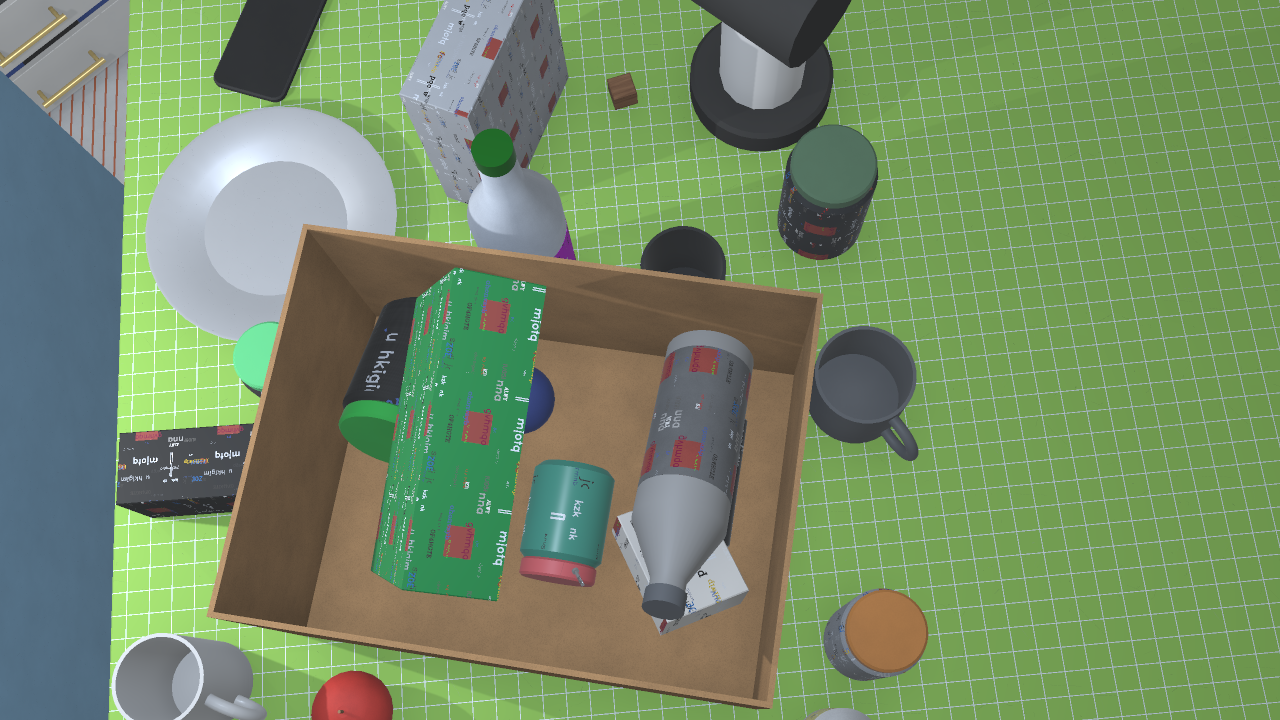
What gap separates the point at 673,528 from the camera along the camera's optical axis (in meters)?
0.86

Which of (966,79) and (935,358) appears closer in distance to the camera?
(935,358)

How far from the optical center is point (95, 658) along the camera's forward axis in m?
1.61

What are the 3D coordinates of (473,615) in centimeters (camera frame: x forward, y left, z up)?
(107.6, 14.5, -22.3)

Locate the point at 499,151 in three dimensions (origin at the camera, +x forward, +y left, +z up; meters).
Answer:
(0.869, 0.099, 0.147)

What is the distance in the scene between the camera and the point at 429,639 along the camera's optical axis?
1.07m

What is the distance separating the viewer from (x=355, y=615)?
1080 millimetres

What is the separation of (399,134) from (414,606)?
0.46 metres

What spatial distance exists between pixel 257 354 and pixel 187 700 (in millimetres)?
314

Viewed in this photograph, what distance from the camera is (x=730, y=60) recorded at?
1109 millimetres

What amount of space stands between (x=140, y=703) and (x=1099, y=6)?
108.3 centimetres

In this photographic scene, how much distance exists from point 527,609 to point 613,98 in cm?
48.7

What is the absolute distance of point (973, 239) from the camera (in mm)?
1156

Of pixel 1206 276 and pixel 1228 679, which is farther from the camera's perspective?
pixel 1206 276

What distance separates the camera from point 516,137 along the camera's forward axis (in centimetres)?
112.4

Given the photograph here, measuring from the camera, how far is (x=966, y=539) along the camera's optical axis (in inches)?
42.53

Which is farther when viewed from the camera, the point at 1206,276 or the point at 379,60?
the point at 379,60
